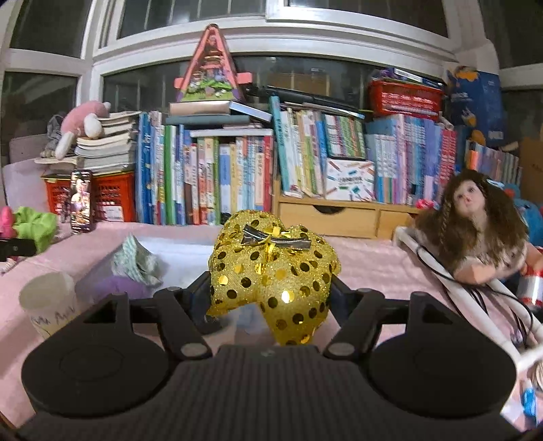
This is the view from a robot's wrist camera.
the doll located at (x=475, y=220) z distance from camera = 0.327 m
which farther the padded gold sequined bow located at (x=271, y=264) or pixel (x=353, y=100) = Pixel (x=353, y=100)
the shallow white box located at (x=183, y=254) z distance from camera = 0.455 m
lens-to-pixel (x=278, y=118) distance = 0.566 m
the shallow white box located at (x=183, y=254) → the padded gold sequined bow located at (x=271, y=264) length = 0.374 m
